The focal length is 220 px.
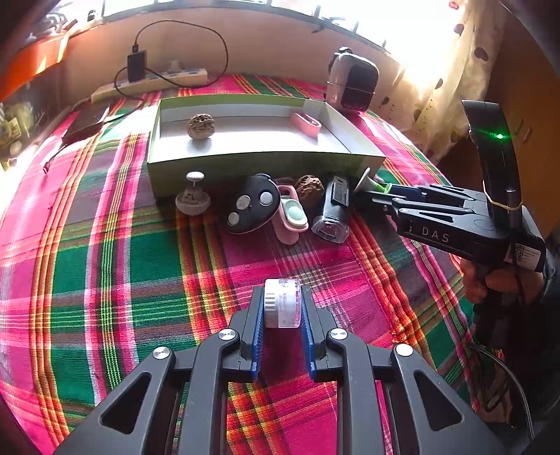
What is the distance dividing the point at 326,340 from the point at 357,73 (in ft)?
1.424

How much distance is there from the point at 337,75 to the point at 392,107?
1.677 ft

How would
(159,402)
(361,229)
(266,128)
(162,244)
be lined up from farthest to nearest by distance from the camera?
(266,128) → (361,229) → (162,244) → (159,402)

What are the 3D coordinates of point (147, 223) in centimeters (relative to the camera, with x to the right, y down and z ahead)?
(-9.9, -1.1, 13.8)

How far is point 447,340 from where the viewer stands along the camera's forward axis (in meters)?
0.133

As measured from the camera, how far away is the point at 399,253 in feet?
0.588

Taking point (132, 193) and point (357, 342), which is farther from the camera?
point (132, 193)

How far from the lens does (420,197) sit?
0.176 meters

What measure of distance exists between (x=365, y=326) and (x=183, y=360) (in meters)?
0.117

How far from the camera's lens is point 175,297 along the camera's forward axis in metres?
0.115

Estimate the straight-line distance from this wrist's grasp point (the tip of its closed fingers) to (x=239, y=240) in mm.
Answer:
47

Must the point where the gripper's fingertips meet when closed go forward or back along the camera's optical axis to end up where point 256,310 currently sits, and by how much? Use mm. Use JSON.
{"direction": "back", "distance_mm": 38}

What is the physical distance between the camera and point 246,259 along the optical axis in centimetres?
14.1

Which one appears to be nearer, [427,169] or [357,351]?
[357,351]

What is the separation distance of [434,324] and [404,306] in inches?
1.58

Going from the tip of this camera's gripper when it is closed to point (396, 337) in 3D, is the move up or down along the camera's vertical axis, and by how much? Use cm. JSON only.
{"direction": "down", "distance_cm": 3.8}

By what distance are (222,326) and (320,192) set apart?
4.72 inches

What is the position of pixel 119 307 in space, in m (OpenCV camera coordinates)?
(-0.098, 0.043, 0.100)

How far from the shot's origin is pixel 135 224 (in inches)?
5.30

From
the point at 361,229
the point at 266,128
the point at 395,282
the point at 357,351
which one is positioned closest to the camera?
the point at 357,351

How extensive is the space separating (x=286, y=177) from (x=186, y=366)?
0.156m

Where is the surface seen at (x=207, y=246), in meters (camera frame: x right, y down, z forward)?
(-0.049, 0.006, 0.140)

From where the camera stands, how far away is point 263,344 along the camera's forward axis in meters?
0.112

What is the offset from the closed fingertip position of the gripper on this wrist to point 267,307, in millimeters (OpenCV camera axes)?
(-6, -1, -29)

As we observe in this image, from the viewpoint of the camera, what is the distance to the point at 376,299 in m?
0.145

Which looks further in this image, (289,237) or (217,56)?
(217,56)

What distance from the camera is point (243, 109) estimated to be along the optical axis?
0.821 feet
